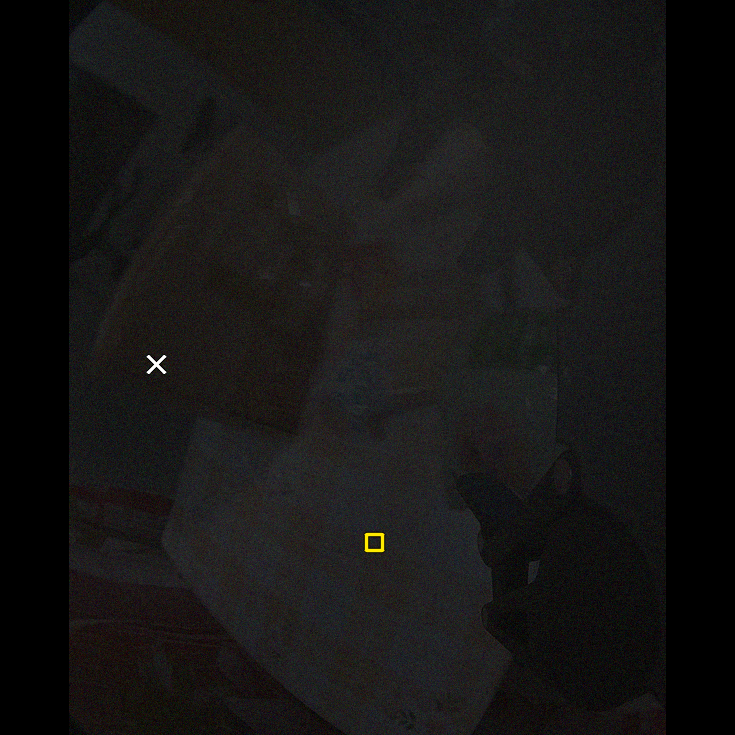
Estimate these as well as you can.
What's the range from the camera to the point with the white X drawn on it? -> ~23.4cm
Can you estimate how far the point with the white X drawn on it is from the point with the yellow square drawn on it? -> ~22.6cm
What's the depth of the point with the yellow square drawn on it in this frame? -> ~25.0cm
